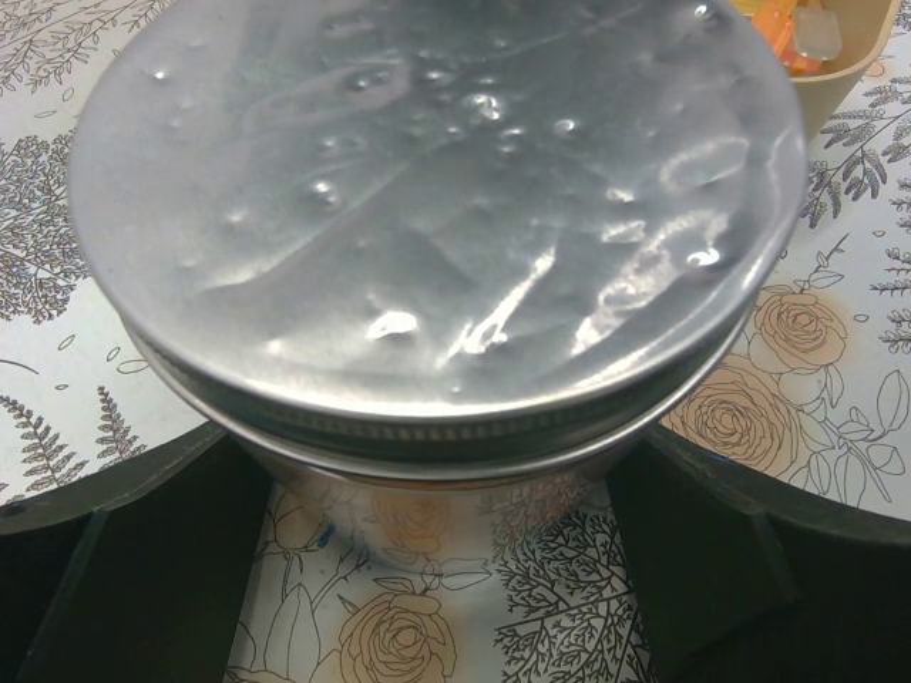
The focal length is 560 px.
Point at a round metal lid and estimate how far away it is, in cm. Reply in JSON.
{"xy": [377, 209], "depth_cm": 6.0}
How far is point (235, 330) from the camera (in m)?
0.055
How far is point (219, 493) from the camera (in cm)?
10.6
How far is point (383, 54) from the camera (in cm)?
7.0
